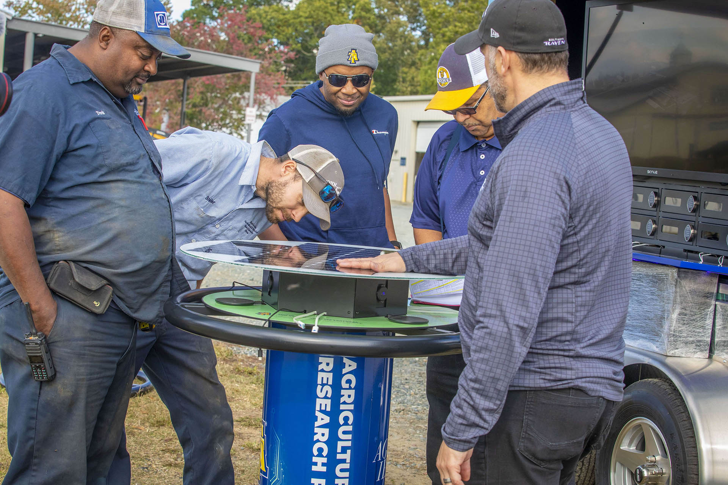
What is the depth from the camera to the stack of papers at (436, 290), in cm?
260.9
